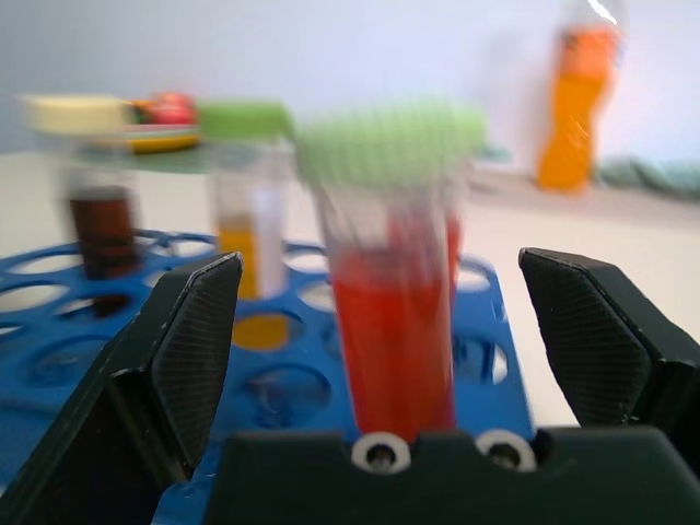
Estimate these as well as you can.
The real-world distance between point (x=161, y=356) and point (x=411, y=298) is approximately 4.7 cm.
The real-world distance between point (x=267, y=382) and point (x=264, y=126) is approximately 8.8 cm.
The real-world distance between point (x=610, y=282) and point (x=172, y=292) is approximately 7.7 cm.
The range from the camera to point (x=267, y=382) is 13.6 cm.
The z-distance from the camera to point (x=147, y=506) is 6.5 cm.
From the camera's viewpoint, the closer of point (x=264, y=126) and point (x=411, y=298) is point (x=411, y=298).
